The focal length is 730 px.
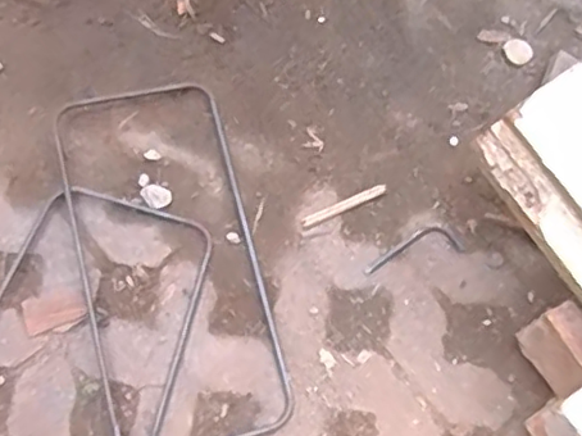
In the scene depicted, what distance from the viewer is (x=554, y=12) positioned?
77.1 centimetres

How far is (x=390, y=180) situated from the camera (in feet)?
2.358

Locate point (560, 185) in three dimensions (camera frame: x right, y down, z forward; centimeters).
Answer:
(21.4, -2.6, 57.6)

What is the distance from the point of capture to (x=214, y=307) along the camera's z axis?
0.675 m

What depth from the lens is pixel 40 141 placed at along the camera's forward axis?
0.729 m

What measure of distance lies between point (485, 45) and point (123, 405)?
503 mm

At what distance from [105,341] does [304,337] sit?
0.583ft

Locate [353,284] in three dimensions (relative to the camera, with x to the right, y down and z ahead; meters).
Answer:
(0.058, 0.062, 0.684)

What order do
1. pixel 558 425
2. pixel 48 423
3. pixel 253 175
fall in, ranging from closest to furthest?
pixel 558 425 → pixel 48 423 → pixel 253 175

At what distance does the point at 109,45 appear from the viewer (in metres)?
0.769

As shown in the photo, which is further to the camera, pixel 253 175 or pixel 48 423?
pixel 253 175

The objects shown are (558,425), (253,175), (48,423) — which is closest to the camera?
(558,425)

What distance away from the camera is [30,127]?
734 mm

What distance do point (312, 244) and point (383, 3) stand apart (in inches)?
11.03

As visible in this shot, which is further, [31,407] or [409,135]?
[409,135]

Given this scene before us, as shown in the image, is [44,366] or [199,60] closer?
[44,366]

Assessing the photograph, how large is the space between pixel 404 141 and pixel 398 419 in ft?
0.884

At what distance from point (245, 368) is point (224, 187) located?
0.175 m

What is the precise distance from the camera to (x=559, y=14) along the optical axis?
77.0 cm

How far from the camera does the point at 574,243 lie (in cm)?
56.9

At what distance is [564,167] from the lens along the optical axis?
573 mm

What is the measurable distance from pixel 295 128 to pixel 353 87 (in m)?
0.077

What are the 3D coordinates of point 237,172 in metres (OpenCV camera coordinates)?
(-0.052, -0.044, 0.717)
